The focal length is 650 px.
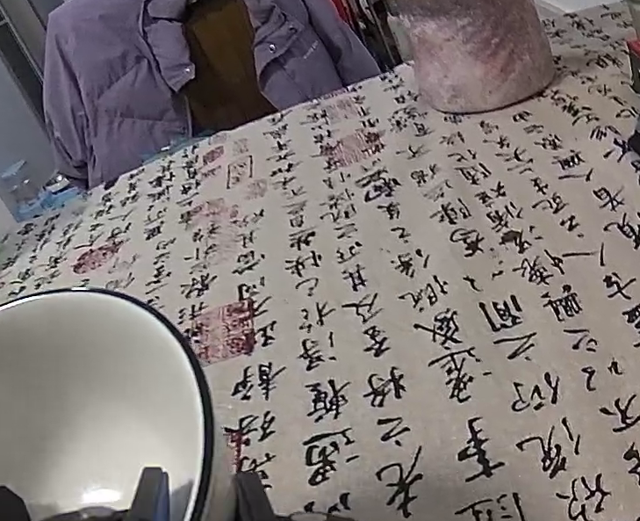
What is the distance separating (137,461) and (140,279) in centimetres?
29.7

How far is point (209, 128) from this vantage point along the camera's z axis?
3.892 ft

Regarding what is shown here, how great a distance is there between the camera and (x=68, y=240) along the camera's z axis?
0.56 metres

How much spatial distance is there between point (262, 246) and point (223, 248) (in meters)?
0.03

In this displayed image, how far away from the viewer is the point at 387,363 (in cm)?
29.0

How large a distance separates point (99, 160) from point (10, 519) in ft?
3.60

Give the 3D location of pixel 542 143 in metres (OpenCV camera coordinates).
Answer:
(0.145, -0.077, 0.403)

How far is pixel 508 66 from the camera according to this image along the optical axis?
1.476ft

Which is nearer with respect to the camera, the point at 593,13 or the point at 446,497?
the point at 446,497

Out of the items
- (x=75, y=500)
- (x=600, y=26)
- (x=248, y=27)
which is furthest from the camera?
(x=248, y=27)

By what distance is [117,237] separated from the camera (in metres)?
0.52

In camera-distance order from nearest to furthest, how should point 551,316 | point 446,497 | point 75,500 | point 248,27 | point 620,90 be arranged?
1. point 75,500
2. point 446,497
3. point 551,316
4. point 620,90
5. point 248,27

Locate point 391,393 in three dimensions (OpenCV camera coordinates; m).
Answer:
(0.031, 0.055, 0.274)

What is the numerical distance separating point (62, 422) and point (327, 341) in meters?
0.17

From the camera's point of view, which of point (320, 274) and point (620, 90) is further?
point (620, 90)

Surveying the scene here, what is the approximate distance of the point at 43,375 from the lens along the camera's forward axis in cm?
16.1

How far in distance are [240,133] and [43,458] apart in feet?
1.59

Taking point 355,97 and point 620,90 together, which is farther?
point 355,97

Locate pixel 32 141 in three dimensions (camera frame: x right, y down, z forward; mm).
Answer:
(-1551, -686, 3322)

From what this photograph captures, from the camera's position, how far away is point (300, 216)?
435mm

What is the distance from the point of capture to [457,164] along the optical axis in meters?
0.41

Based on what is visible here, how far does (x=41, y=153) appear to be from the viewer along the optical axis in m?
3.36

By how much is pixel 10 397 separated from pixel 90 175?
110.1 centimetres
